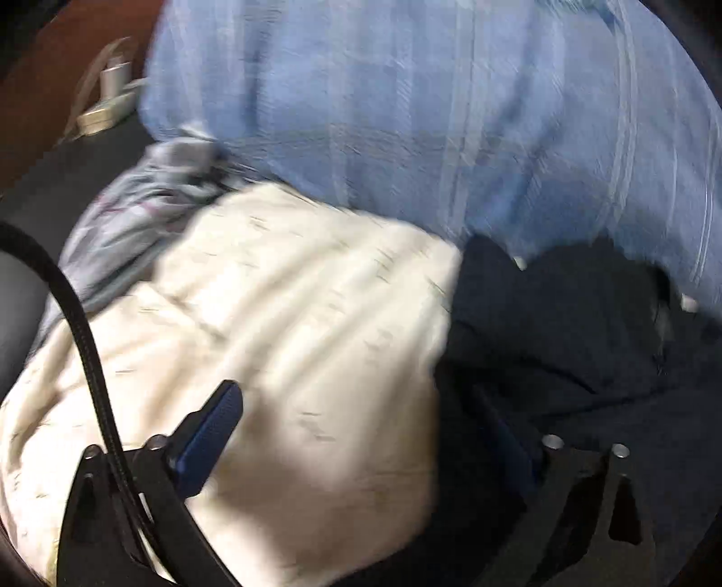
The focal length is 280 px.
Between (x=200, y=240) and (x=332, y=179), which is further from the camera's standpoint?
(x=332, y=179)

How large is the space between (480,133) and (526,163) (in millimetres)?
42

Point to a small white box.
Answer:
[108,108]

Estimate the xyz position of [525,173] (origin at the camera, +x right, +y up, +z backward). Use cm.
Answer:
(13.3, 10.2, -17.1)

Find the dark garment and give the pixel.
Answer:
(563, 343)

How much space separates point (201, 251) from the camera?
156 mm

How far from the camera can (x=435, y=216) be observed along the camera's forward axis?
0.723 feet

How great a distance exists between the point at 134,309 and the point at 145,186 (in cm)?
14.5

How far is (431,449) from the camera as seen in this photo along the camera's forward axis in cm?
9.1

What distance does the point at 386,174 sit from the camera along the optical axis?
0.700 feet

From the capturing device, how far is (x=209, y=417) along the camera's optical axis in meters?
0.07

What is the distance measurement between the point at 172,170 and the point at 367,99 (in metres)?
0.20

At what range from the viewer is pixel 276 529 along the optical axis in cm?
6.8

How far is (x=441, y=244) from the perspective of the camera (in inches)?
6.94

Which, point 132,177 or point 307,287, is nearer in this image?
point 307,287

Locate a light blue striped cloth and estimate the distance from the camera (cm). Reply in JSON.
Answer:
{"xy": [429, 113], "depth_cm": 17.3}

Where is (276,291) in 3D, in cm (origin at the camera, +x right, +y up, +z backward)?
(-3.9, 0.6, -13.3)

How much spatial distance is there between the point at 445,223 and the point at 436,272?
88mm

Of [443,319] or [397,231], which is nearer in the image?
[443,319]

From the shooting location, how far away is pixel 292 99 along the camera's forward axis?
0.20 m

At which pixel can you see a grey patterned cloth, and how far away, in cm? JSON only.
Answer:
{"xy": [135, 216], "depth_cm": 17.3}

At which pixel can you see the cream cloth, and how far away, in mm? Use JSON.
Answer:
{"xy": [280, 324], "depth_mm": 121}
